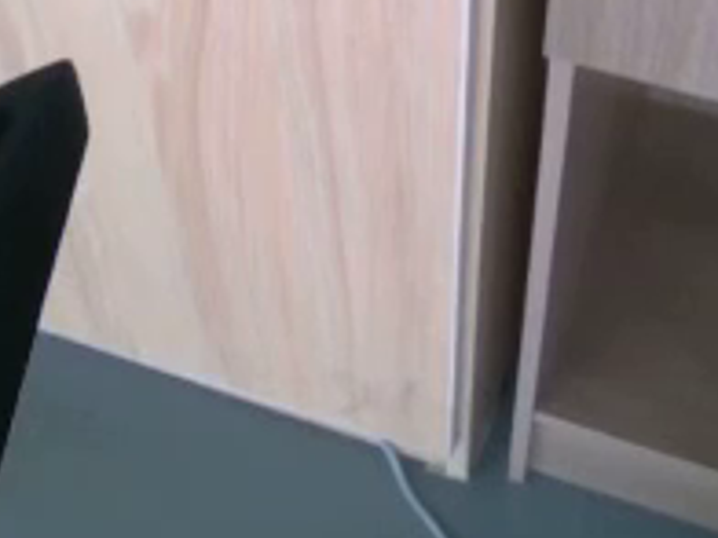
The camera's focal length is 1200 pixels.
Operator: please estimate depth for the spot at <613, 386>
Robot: 976 mm
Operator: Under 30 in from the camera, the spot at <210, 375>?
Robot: No
